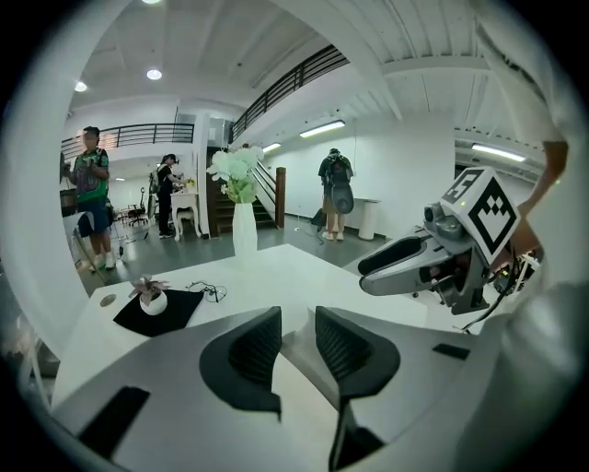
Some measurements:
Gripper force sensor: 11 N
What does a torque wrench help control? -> How tightly a bolt is fastened
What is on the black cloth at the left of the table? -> It's a small white pot with a reddish plant in it.
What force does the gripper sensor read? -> The gripper force sensor reads 11 N.
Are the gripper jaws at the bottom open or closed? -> The jaws are open, with a gap between them.
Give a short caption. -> Gripper over a white table in a bright hall
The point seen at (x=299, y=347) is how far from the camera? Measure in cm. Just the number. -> 19.9
